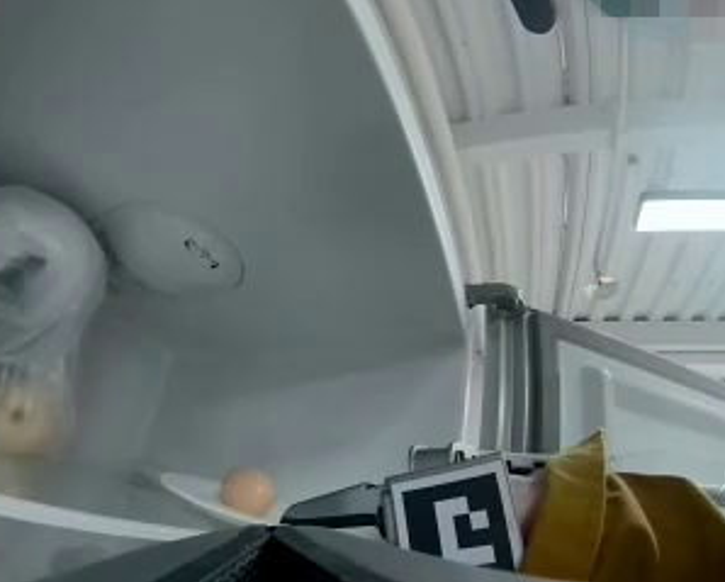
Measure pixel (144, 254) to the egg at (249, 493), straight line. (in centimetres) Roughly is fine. 21 centimetres
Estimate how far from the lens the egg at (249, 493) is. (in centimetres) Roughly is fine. 25 centimetres
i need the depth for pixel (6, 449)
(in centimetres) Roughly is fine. 19 centimetres
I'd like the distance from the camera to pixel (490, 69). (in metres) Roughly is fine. 1.50 metres
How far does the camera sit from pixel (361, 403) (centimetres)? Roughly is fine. 36 centimetres
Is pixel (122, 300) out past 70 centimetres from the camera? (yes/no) No
